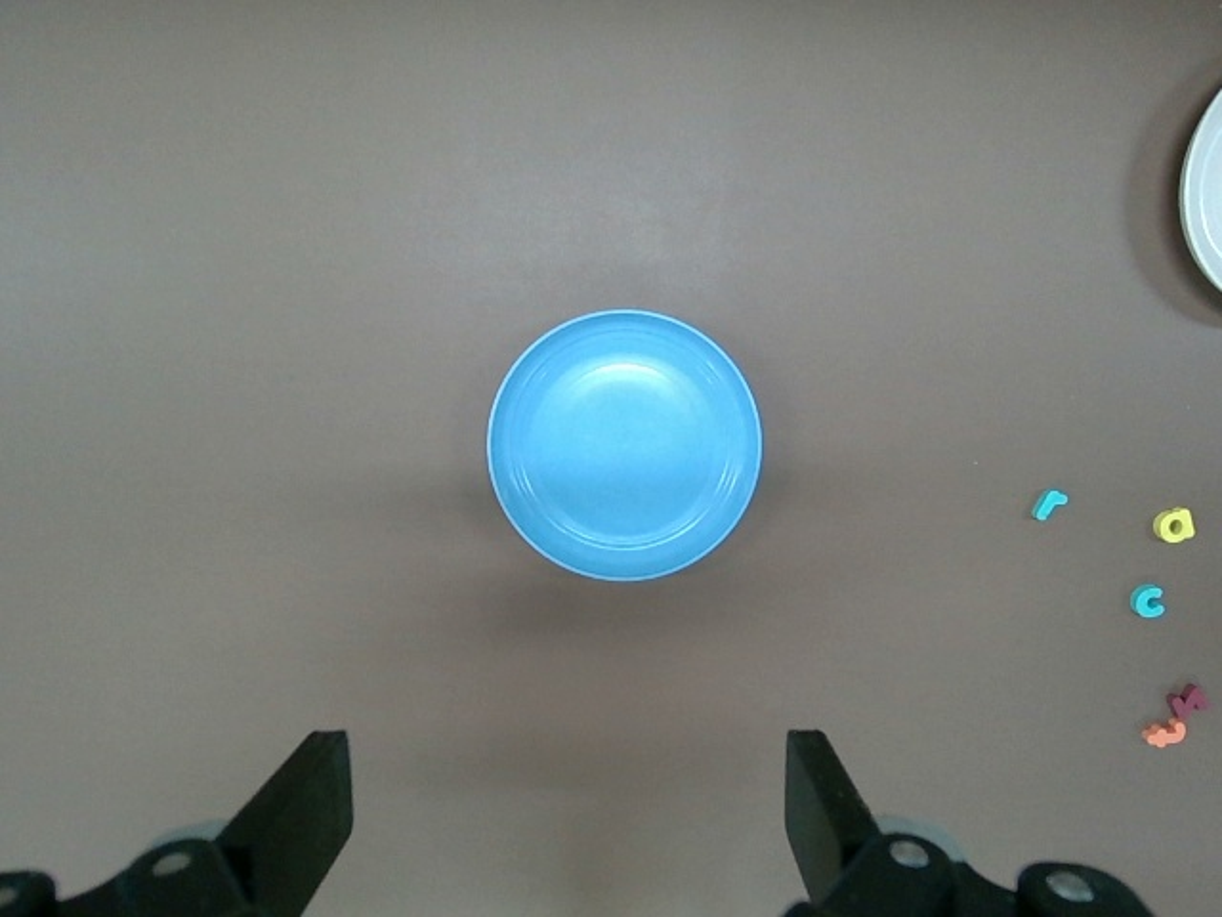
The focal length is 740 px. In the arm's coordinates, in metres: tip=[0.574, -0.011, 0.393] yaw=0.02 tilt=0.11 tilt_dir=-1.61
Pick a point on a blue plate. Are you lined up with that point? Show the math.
Blue plate: at (625, 444)
Where the gripper would land: (606, 444)
Offset right in the image ≈ 0.014 m
Offset up in the image ≈ 0.000 m
Image right, in the arm's axes = (cos(yaw), sin(yaw)) = (cos(0.02), sin(0.02)) = (1.000, 0.020)
Image up, in the arm's axes = (-sin(yaw), cos(yaw)) = (-0.020, 1.000)
Move = offset right * image right + offset up * image up = 0.014 * (1.000, 0.020) + 0.000 * (-0.020, 1.000) = (0.014, 0.000) m
Goal = tip + move = (0.574, -0.011) + (0.014, 0.000) = (0.588, -0.011) m
Length of the move = sqrt(0.014^2 + 0.000^2) = 0.014 m
Lined up (within 0.02 m)? 0.014 < 0.02, so yes
